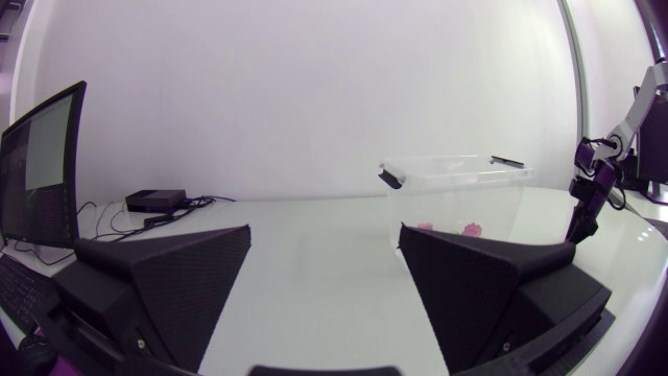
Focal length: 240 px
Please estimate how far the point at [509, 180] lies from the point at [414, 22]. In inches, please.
25.4
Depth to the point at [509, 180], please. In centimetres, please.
30.7
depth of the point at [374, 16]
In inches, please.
26.2
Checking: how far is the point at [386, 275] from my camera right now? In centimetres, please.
36.9
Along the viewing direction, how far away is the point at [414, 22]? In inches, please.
26.3
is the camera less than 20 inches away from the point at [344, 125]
no
